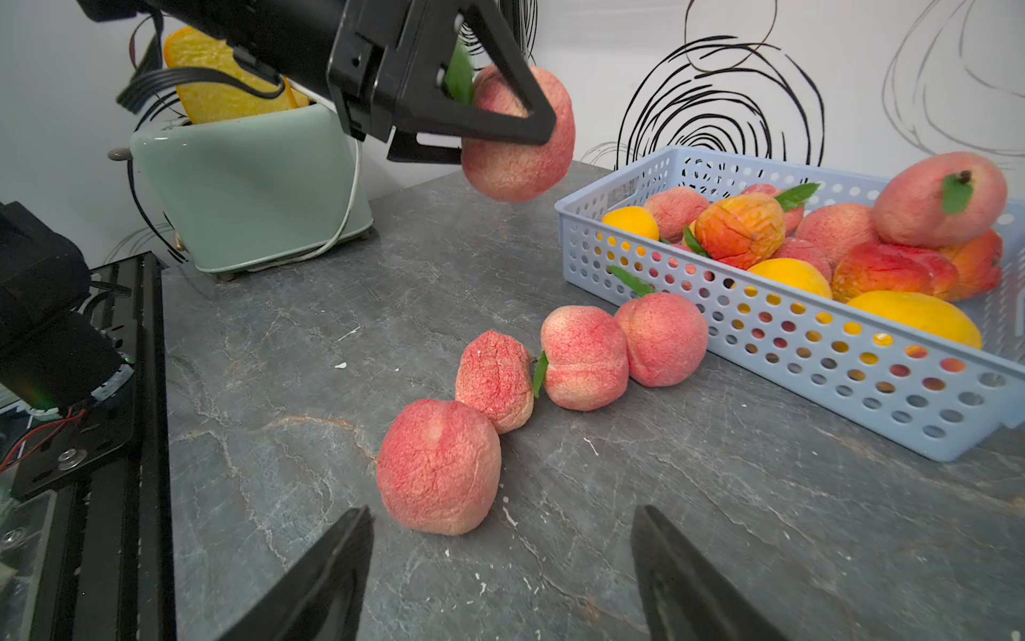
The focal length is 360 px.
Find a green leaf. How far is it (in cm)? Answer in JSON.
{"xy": [631, 281], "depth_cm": 28.8}
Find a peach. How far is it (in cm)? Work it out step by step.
Location: (439, 459)
Endpoints: (378, 459), (499, 473)
Apparent size = √((499 − 378)² + (473 − 459)²) = 122 px
True size ≈ 6.8 cm
Depth = focal length × true size ÷ apparent size = 360 × 6.8 ÷ 122 = 20.1 cm
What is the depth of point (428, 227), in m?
0.550
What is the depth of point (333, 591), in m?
0.074
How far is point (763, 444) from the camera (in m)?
0.249
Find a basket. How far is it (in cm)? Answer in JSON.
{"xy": [856, 361], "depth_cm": 23.2}
